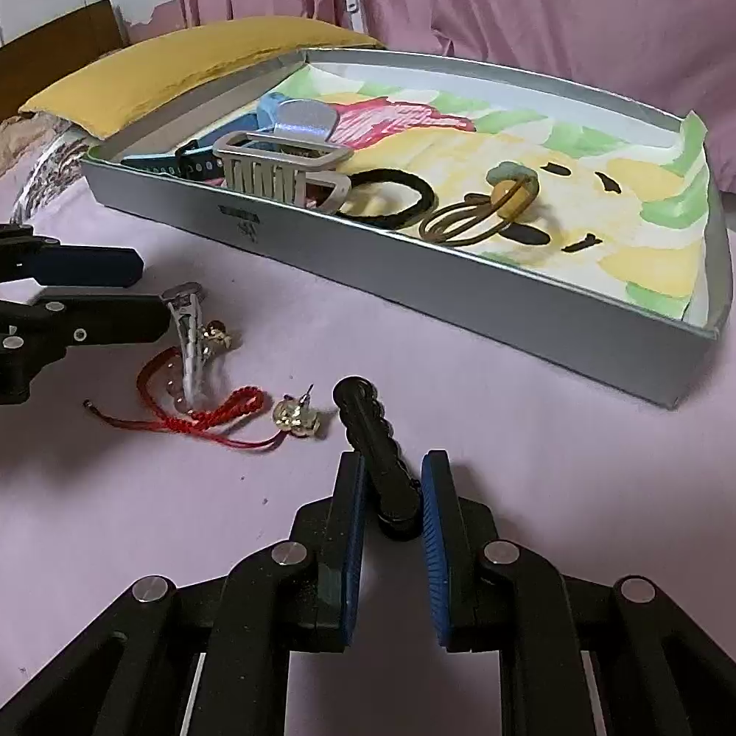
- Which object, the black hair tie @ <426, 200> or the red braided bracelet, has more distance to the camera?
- The black hair tie.
